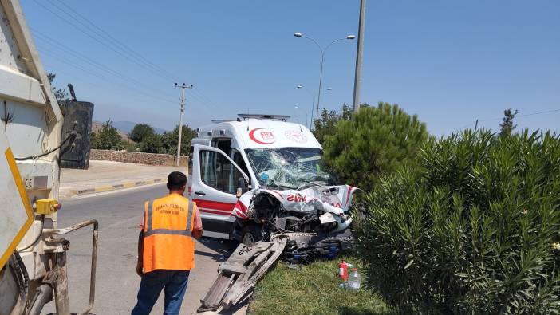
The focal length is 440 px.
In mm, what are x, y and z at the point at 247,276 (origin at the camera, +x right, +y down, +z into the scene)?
(-421, 1548, 5707)

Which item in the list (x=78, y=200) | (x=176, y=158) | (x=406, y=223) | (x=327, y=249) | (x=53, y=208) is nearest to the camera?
(x=53, y=208)

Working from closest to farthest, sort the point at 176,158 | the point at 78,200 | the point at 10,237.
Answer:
the point at 10,237
the point at 78,200
the point at 176,158

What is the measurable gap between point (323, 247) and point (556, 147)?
470cm

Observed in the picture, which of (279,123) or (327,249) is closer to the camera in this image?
(327,249)

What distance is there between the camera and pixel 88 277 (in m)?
6.34

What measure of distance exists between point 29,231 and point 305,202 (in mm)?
4995

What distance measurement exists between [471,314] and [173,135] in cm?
4913

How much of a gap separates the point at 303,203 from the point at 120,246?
152 inches

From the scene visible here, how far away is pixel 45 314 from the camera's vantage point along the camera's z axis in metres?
4.47

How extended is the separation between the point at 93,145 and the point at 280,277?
44228 mm

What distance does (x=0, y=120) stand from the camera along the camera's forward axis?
7.72 ft

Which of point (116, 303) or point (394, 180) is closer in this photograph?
point (394, 180)

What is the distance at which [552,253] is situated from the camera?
2.89m

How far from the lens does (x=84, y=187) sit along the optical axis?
18.2m

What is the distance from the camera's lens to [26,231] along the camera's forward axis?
2.39 m

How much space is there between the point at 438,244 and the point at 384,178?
1.00 metres

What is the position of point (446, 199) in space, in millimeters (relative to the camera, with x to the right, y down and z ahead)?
(1233, 313, 3250)

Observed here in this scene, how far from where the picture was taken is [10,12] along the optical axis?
8.05 ft

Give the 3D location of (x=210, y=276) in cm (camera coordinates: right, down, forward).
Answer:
(-110, 188, 694)

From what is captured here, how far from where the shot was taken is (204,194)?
853 cm

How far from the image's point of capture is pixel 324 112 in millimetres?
20656

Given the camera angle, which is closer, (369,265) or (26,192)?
(26,192)
